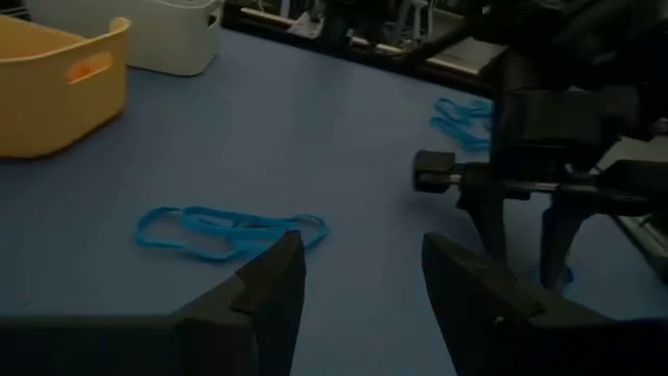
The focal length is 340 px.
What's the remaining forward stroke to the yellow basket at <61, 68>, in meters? around 0.14m
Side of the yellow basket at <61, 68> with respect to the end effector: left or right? left
